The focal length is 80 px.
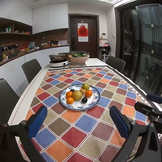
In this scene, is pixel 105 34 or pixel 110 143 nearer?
pixel 110 143

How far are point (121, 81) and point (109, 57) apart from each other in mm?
600

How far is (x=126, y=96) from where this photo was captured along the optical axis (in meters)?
0.40

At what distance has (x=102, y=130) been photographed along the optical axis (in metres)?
0.23

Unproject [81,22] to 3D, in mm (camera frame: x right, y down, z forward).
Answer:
(21, -1936, 1991)

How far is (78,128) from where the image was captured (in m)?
0.25

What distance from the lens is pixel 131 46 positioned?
84.31 inches

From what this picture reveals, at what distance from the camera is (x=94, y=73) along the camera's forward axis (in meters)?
0.70

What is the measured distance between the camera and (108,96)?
416mm

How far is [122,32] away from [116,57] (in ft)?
2.54

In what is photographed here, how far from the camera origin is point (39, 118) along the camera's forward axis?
8.1 centimetres

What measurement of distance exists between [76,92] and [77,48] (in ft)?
7.60

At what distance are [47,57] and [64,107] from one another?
76.22 inches

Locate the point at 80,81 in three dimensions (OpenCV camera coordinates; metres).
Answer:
(-0.001, 0.002, 0.575)

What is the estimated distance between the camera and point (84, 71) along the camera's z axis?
0.76 m

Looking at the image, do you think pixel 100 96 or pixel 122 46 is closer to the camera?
pixel 100 96

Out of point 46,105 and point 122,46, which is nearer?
point 46,105
